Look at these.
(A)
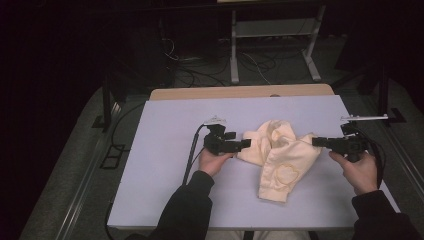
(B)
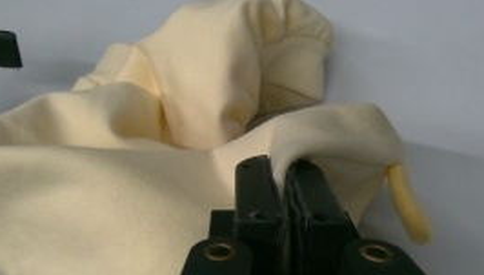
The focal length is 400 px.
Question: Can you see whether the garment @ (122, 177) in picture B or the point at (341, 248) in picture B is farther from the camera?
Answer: Of the garment @ (122, 177) in picture B and the point at (341, 248) in picture B, the more distant from the viewpoint is the garment @ (122, 177) in picture B.

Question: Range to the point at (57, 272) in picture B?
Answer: The distance between the lens and the point at (57, 272) in picture B is 13.0 centimeters.

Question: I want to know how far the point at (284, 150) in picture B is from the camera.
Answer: The distance between the lens and the point at (284, 150) in picture B is 10.5 centimeters.

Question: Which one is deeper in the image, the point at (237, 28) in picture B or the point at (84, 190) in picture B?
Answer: Comparing how far the point at (84, 190) in picture B and the point at (237, 28) in picture B are from the camera, the farther is the point at (237, 28) in picture B.

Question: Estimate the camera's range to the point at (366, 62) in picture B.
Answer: Seen from the camera, the point at (366, 62) in picture B lies at a depth of 23.1 centimeters.

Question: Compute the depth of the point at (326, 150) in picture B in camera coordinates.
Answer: Relative to the camera, the point at (326, 150) in picture B sits at a depth of 10.8 centimeters.

